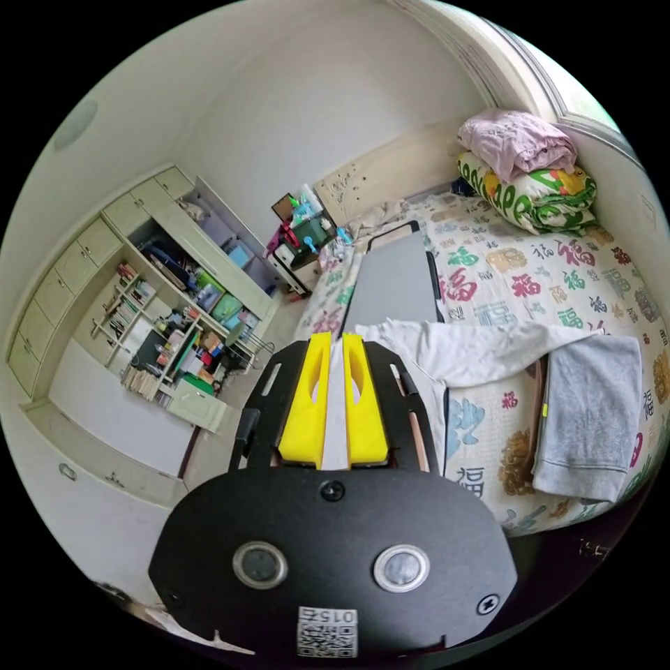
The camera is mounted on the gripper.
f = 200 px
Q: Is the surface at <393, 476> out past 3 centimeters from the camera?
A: yes
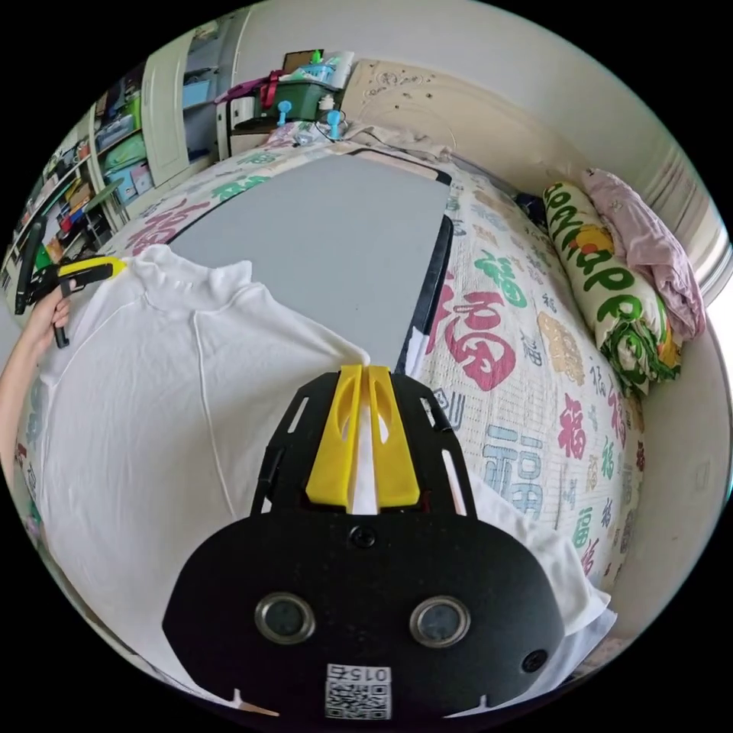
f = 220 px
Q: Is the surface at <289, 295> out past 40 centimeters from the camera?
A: no
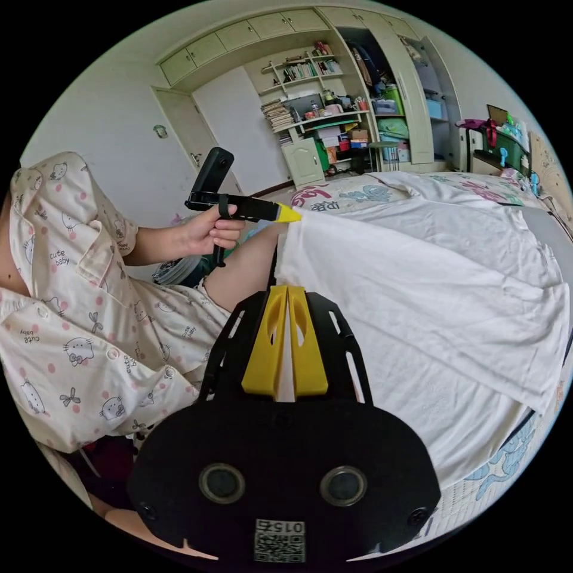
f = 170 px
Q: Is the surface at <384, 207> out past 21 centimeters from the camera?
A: yes
